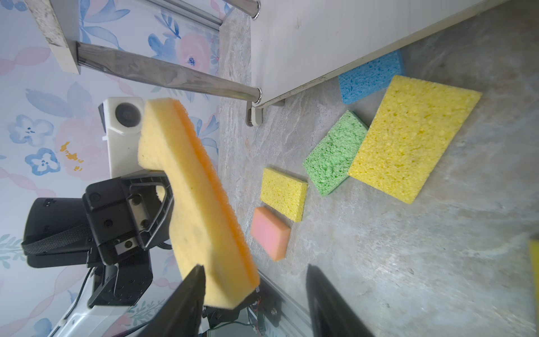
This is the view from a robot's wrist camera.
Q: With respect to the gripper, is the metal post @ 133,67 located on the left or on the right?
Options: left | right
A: left
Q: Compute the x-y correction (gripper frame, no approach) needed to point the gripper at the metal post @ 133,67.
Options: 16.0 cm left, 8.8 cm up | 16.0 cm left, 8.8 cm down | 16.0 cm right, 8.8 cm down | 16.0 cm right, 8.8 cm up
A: 16.0 cm left, 8.8 cm up
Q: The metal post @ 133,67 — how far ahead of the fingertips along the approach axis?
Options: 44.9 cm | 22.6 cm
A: 22.6 cm
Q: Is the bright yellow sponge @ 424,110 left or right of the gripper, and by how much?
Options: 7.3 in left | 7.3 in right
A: 7.3 in right
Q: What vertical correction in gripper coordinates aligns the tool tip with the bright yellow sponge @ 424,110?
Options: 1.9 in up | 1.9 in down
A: 1.9 in up
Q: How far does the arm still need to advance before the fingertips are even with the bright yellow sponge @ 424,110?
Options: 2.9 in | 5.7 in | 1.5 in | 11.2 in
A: 5.7 in
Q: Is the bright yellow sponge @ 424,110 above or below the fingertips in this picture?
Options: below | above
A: above
